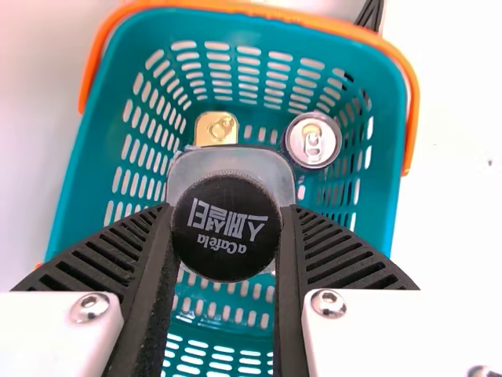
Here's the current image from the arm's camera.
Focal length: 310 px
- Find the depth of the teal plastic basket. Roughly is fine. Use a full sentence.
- Seen from the camera, the teal plastic basket lies at a depth of 33 centimeters.
